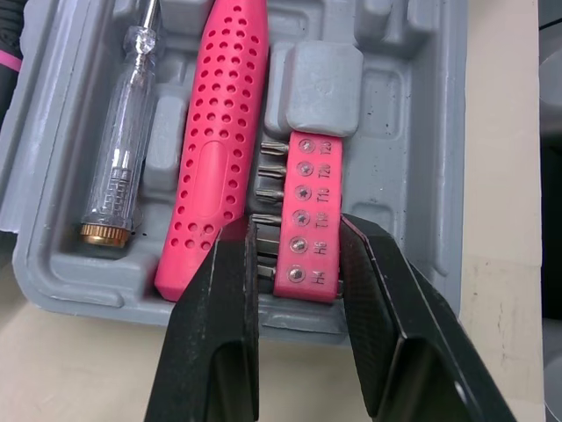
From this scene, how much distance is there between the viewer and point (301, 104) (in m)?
0.100

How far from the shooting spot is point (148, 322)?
9.0 centimetres

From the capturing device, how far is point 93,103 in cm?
10.0

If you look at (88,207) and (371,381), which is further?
(88,207)

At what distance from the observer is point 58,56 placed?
0.318 ft

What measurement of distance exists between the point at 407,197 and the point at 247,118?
5.7 centimetres

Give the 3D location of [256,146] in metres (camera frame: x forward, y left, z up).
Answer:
(0.110, 0.008, 0.020)

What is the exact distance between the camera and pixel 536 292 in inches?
4.80

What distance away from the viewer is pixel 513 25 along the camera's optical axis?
0.138 meters

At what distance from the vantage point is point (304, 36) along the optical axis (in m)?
0.122

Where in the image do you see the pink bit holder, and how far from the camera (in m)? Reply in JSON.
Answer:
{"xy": [307, 194], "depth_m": 0.097}

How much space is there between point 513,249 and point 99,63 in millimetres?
151

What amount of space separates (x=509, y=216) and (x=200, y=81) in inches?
4.65

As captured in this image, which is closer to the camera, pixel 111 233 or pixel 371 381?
pixel 371 381

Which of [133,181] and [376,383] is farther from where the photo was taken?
[133,181]

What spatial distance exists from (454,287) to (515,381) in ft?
0.188

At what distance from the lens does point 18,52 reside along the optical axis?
109 mm

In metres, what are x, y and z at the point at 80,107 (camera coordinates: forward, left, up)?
(0.096, 0.056, 0.029)
